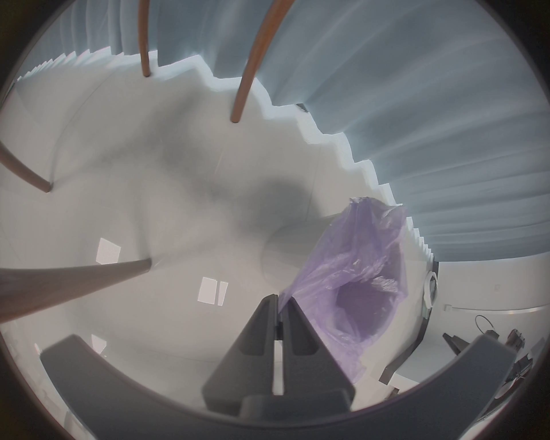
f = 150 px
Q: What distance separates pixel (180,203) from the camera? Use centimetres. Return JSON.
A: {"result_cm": 29}
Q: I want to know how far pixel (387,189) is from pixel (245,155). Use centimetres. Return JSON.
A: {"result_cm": 72}
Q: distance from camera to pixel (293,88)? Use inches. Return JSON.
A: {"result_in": 14}
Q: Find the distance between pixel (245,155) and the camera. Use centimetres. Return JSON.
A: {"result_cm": 37}
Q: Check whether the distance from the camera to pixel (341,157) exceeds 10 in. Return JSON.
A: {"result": true}
